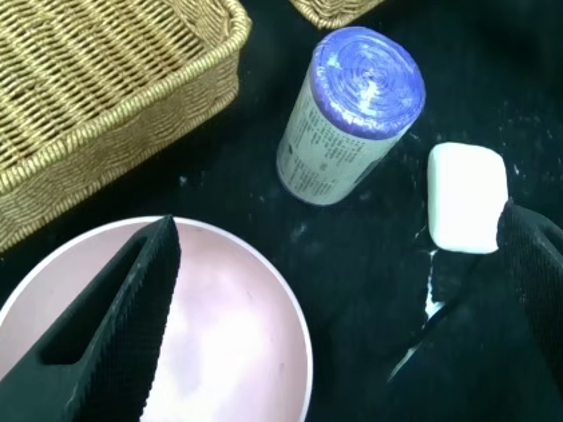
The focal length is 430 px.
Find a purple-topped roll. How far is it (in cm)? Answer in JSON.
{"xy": [360, 100], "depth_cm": 21.8}
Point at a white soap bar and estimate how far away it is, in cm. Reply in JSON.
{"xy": [467, 178], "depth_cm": 33.4}
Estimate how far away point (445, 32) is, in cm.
39.6
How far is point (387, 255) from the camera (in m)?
0.32
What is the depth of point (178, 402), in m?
0.26
